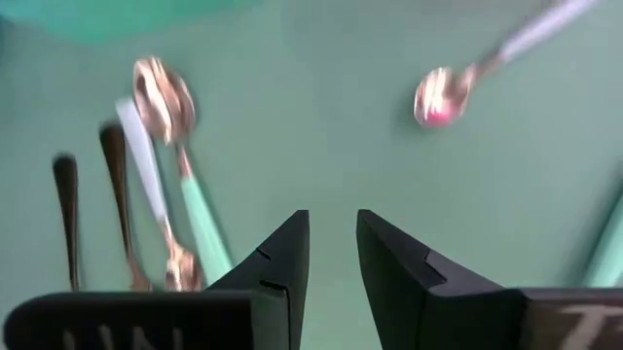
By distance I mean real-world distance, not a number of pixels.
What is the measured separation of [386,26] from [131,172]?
21.3 centimetres

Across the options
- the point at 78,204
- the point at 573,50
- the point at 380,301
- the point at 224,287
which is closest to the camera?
the point at 224,287

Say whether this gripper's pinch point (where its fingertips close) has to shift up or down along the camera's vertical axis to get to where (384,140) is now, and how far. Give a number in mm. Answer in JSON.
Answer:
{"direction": "up", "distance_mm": 42}

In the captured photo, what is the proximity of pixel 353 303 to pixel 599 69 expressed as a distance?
0.227 meters

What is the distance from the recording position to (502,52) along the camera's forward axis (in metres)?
0.216

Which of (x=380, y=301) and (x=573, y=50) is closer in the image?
(x=380, y=301)

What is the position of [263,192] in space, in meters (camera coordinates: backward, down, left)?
(-0.224, 0.013, 0.032)

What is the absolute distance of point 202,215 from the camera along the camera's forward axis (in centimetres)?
21.8

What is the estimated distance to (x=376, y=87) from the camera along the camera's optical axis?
0.222 meters

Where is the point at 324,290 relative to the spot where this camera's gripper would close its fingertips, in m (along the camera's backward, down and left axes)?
(-0.107, 0.061, 0.000)

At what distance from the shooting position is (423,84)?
21.3 centimetres

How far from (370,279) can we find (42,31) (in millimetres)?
308

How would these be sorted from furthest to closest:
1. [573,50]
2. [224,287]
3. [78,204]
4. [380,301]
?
[78,204]
[573,50]
[380,301]
[224,287]

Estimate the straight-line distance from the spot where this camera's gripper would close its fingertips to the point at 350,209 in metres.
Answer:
0.110

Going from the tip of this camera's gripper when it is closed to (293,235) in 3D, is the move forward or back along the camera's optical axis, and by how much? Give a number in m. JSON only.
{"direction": "back", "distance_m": 0.026}

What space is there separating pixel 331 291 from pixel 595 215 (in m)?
0.179

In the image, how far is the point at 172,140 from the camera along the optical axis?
0.227m

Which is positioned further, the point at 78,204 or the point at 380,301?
the point at 78,204

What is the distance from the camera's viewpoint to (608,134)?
8.14 inches

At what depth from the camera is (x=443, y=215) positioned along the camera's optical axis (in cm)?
21.2

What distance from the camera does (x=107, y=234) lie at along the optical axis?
0.758 feet

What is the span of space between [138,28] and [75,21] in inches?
1.53

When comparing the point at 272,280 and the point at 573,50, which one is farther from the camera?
the point at 573,50

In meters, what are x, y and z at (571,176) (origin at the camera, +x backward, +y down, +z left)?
(-0.207, 0.002, -0.173)

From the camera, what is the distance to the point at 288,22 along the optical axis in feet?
0.757

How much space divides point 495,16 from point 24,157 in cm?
36.1

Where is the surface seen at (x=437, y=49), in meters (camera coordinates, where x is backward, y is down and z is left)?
(-0.220, -0.087, -0.089)
